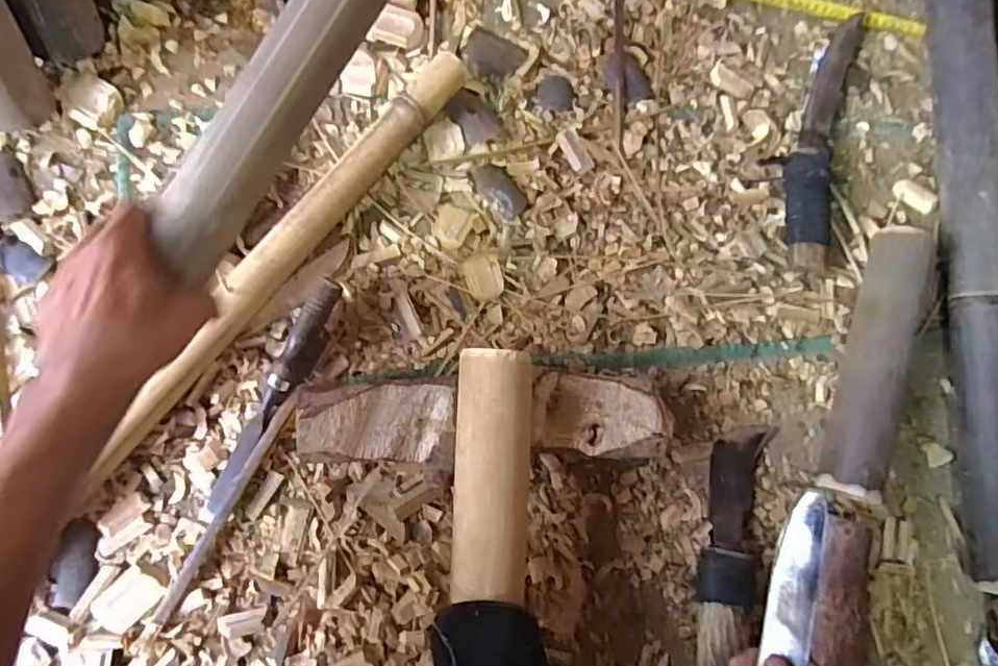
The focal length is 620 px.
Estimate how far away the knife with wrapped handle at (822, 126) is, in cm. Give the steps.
Edge pixels: (851, 18), (808, 270)
Real size ≈ 26.8 cm
Size in pixels = √((851 − 808)² + (270 − 18)²) = 256 px
Depth = focal length × real size / size in pixels = 620 × 26.8 / 256 = 64.9 cm
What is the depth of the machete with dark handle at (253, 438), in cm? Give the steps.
Edge pixels: (336, 283), (161, 628)
Real size ≈ 34.9 cm
Size in pixels = √((336 − 161)² + (628 − 283)²) = 387 px
Depth = focal length × real size / size in pixels = 620 × 34.9 / 387 = 55.9 cm
